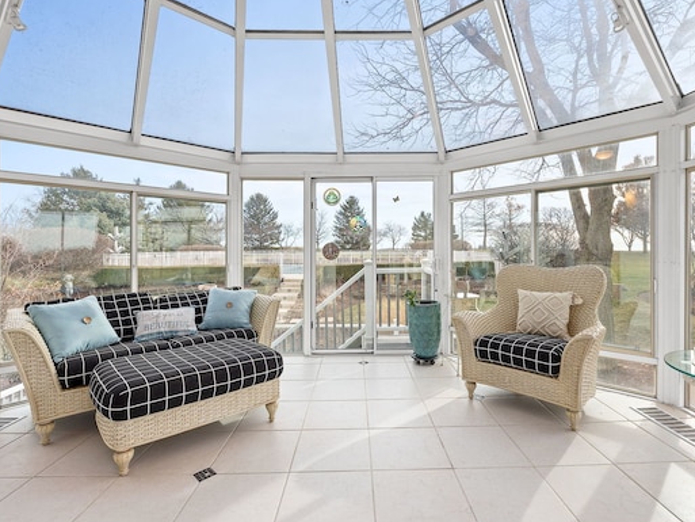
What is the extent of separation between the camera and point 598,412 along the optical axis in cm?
294

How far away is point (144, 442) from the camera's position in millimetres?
2287

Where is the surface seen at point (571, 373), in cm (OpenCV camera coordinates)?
(165, 83, 266)

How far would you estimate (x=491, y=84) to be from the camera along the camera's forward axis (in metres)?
3.81

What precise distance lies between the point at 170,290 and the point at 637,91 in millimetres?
5005

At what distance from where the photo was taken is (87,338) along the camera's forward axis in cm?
294

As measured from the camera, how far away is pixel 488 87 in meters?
3.85

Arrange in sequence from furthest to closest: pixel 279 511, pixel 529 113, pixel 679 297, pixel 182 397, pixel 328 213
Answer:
pixel 328 213 → pixel 529 113 → pixel 679 297 → pixel 182 397 → pixel 279 511

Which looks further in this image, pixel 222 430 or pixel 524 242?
pixel 524 242

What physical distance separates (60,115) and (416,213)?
3.83 m

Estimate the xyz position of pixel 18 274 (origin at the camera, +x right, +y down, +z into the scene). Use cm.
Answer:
(-291, 12, 336)

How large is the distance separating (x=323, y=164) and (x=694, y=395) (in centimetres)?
427

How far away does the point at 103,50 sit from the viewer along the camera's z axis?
132 inches

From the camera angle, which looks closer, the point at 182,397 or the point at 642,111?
the point at 182,397

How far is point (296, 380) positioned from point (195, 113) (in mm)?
3092

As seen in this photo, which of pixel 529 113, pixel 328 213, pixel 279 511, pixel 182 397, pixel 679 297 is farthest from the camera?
pixel 328 213

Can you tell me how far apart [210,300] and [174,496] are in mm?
1986

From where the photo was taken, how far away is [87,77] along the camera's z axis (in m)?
3.43

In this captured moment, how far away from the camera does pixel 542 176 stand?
384 centimetres

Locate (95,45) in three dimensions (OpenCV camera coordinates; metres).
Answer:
(-2.21, -1.90, 3.31)

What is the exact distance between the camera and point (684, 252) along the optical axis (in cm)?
300

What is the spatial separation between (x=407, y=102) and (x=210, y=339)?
329 cm

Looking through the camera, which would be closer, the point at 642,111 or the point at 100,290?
the point at 642,111
